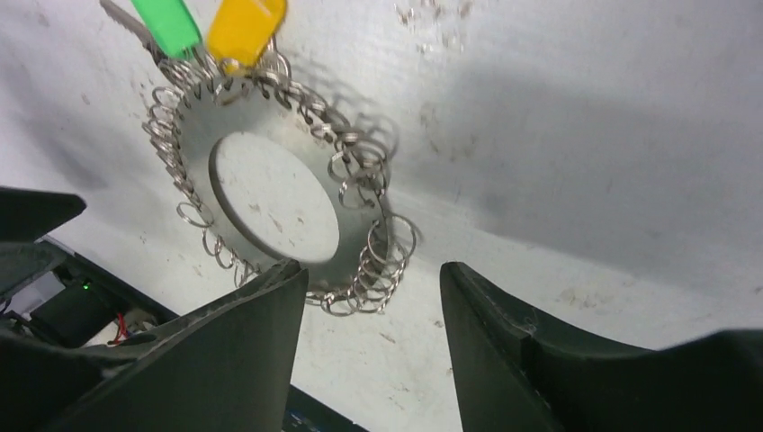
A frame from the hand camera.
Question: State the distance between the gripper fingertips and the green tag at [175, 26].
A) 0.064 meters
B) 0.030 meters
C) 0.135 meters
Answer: C)

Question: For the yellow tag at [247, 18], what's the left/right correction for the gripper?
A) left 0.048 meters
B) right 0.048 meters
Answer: A)

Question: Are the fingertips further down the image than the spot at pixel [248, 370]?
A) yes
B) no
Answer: B)

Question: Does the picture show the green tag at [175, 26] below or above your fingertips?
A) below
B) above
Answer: B)

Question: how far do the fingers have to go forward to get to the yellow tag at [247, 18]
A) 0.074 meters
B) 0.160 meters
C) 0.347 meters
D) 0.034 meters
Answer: A)

